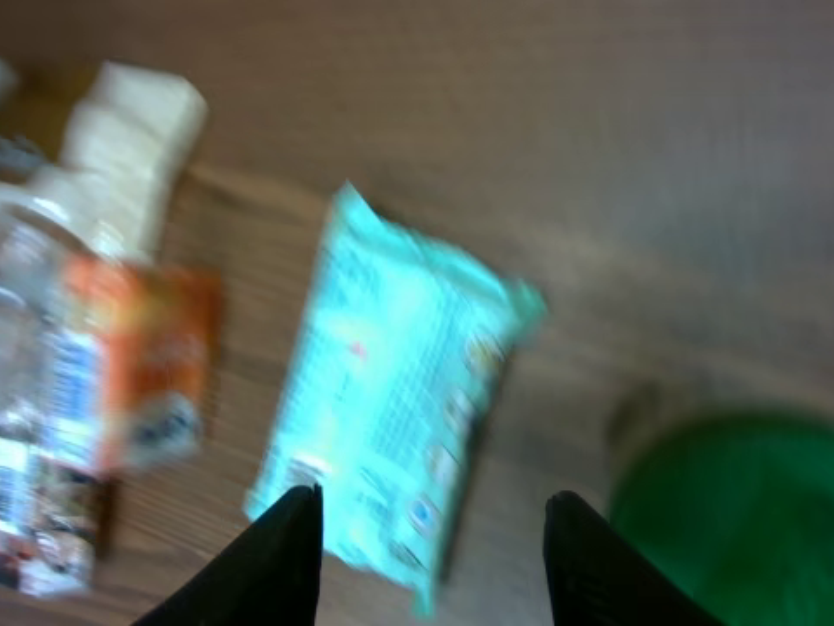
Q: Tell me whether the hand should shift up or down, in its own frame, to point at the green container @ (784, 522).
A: down
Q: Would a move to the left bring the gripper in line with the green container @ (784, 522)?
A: no
